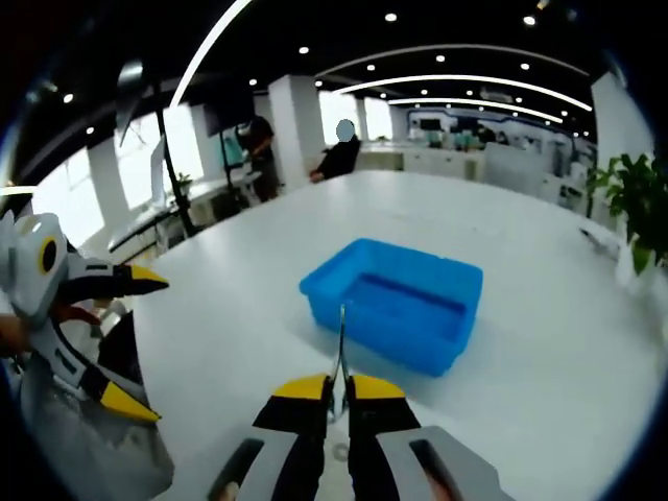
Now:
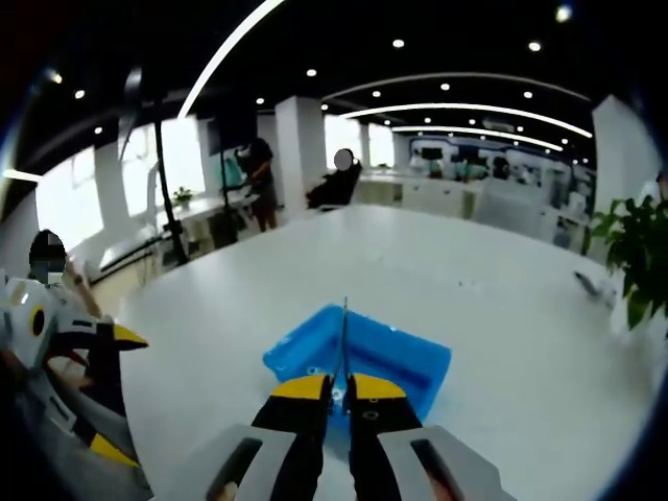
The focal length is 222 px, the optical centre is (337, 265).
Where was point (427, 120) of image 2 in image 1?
[424, 92]
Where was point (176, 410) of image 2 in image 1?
[199, 367]
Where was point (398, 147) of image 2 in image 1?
[395, 120]
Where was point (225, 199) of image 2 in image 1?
[228, 178]
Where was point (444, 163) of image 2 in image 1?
[443, 134]
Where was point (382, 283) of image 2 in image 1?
[401, 229]
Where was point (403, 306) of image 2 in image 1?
[425, 246]
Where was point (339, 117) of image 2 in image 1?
[334, 93]
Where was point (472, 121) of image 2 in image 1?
[469, 92]
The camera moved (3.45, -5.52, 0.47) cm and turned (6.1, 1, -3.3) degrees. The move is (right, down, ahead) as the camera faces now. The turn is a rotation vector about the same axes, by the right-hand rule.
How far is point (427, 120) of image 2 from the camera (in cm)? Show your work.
Same point in image 1: (424, 92)
Lens distortion: too large to triangulate
Depth ≈ 437.1 cm
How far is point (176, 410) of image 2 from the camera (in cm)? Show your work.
Same point in image 1: (199, 367)
Lens distortion: too large to triangulate
Depth ≈ 17.8 cm
